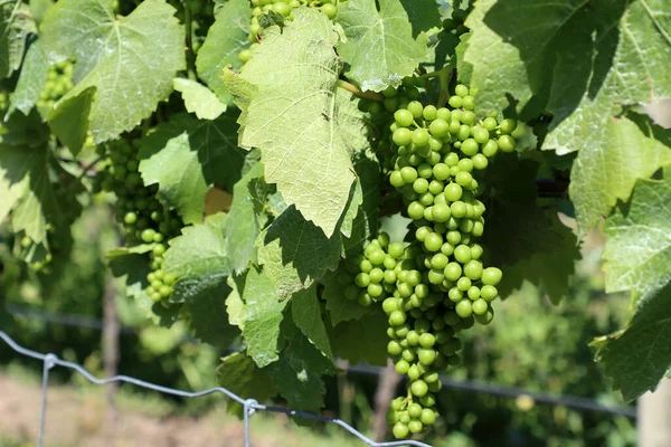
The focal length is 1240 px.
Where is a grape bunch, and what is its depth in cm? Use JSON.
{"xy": [435, 243], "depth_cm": 64.3}
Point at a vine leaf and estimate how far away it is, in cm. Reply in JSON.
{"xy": [301, 117], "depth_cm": 65.4}
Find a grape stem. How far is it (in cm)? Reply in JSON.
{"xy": [359, 92], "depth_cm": 68.1}
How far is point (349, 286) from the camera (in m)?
0.711
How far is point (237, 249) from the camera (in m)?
0.742
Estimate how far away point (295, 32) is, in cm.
66.3
